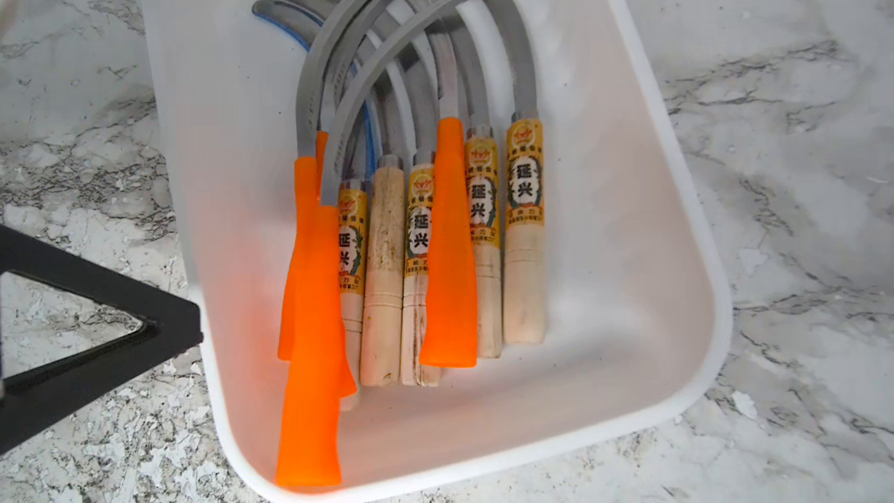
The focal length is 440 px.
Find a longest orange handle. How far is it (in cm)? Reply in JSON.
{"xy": [309, 396], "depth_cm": 23.4}
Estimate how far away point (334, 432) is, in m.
0.23
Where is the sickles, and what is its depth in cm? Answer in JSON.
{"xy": [412, 236], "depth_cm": 27.0}
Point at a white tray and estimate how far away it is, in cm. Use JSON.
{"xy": [618, 270], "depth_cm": 27.3}
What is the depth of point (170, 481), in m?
0.30
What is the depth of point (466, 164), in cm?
27.7
